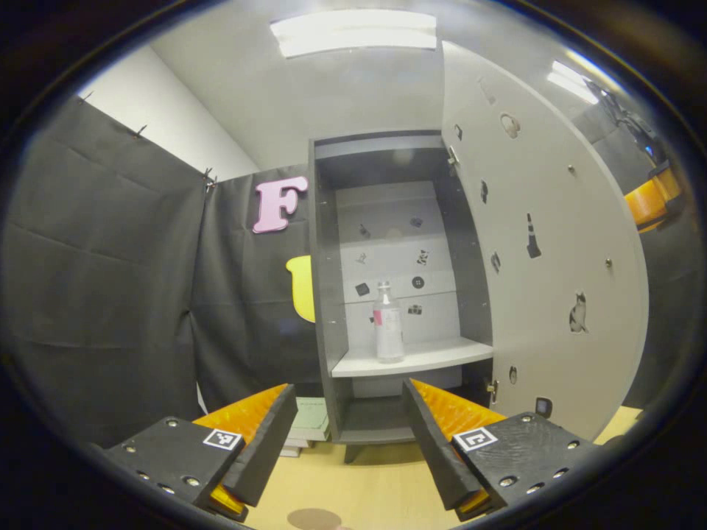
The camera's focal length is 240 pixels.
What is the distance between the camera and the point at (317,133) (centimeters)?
226.4 cm
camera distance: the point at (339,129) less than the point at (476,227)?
no
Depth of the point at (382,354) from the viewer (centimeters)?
48.6 cm
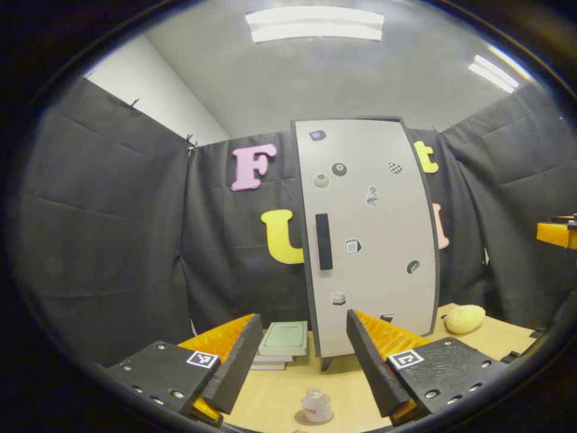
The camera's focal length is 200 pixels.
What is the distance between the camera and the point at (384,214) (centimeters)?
47.6 cm
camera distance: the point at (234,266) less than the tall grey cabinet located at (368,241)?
no
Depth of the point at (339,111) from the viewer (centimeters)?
226.6 cm
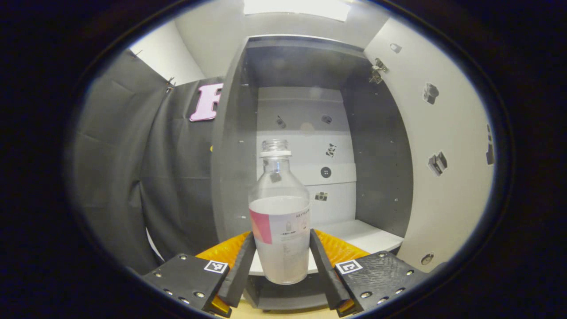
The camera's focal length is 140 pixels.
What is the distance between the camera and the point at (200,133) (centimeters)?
71.2 cm
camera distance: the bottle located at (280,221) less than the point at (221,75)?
yes
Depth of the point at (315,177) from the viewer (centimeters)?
46.7 cm
